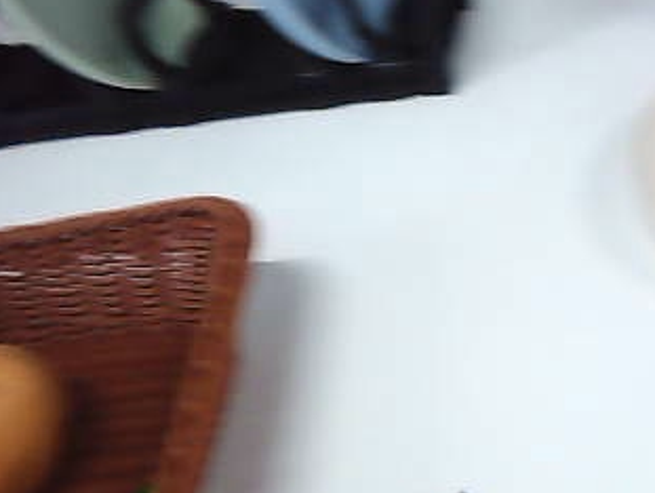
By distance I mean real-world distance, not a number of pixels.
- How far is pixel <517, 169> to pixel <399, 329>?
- 12.8 centimeters.
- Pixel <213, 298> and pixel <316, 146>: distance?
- 21.7 centimeters.
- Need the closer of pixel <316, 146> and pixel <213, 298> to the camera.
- Pixel <213, 298>.
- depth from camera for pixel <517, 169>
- 51.7 centimeters.
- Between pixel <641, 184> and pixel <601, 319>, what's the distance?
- 7.2 centimeters.
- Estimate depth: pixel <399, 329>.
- 44.7 centimeters.
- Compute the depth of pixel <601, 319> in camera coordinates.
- 41.3 centimeters.
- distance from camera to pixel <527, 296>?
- 43.9 centimeters.
